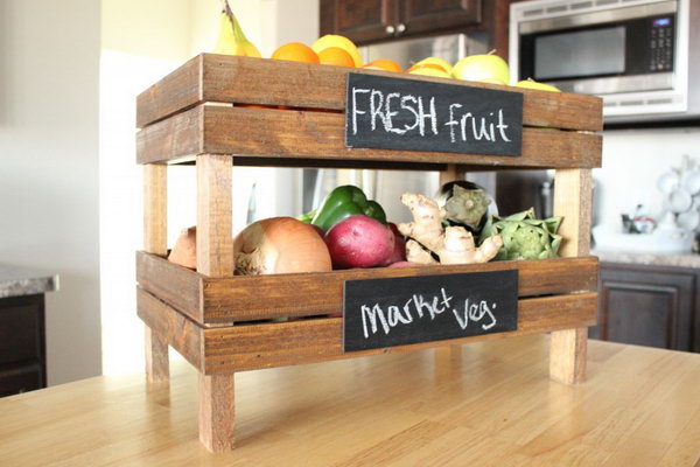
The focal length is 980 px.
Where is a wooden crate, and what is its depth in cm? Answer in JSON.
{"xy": [308, 299], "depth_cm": 101.1}
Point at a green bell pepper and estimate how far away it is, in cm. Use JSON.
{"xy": [345, 207], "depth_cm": 120.6}
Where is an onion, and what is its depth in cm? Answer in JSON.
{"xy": [280, 248], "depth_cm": 103.1}
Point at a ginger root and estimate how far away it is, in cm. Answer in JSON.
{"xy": [441, 237], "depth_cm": 114.1}
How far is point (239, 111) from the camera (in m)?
0.974
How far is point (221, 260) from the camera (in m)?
0.974
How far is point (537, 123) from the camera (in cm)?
117.4
